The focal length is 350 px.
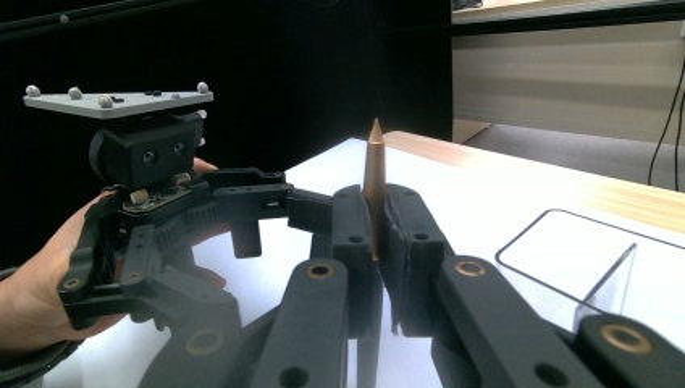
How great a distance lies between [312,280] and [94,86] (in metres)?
1.16

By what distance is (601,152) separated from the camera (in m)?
1.65

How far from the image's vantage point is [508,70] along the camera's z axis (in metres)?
1.47

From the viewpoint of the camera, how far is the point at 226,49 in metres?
1.15

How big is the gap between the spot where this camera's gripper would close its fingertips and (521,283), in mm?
109

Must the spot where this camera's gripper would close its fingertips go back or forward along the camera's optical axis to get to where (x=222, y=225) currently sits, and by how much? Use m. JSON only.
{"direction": "forward", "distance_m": 0.102}

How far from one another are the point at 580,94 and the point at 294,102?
42.05 inches

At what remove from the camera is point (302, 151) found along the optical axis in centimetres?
141.2

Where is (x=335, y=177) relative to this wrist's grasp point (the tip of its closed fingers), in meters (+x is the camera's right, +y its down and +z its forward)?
(-0.019, -0.031, 0.428)

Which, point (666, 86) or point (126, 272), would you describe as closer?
point (126, 272)

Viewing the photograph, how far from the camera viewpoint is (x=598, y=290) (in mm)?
160

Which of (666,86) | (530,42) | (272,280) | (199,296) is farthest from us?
(530,42)

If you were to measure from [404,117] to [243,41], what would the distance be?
724 mm

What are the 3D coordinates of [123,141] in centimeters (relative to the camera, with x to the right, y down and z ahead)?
(-11.0, -2.6, 17.6)

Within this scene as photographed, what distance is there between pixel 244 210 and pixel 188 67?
41.41 inches

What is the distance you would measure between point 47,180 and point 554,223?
1186mm

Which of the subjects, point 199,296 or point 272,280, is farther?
point 272,280

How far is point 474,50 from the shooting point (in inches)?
60.86

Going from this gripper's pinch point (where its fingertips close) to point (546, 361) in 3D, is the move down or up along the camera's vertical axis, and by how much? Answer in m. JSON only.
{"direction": "down", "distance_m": 0.016}

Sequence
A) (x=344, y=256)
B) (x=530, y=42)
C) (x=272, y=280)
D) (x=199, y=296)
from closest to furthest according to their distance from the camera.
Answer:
1. (x=344, y=256)
2. (x=199, y=296)
3. (x=272, y=280)
4. (x=530, y=42)

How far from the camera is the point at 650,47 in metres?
1.08

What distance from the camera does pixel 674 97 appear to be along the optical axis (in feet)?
3.58

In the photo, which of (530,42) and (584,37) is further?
(530,42)

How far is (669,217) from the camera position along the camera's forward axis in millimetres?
347

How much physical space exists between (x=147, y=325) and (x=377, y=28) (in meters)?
1.43

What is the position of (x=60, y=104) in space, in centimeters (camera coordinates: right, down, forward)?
(-13.5, -4.3, 16.7)

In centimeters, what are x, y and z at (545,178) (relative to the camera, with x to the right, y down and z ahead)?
(26.3, -1.9, 45.1)
